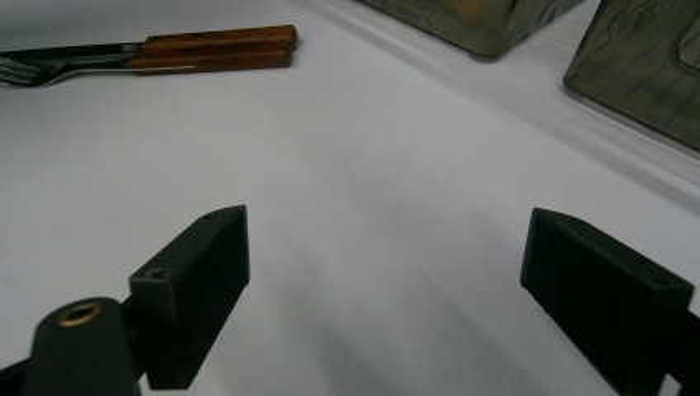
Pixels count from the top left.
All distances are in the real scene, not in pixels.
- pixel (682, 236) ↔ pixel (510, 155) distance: 7 centimetres
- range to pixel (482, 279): 13 centimetres
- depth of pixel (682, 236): 13 centimetres
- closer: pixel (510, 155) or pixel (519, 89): pixel (510, 155)
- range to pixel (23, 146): 19 centimetres
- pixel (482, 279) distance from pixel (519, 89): 11 centimetres
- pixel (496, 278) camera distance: 13 centimetres
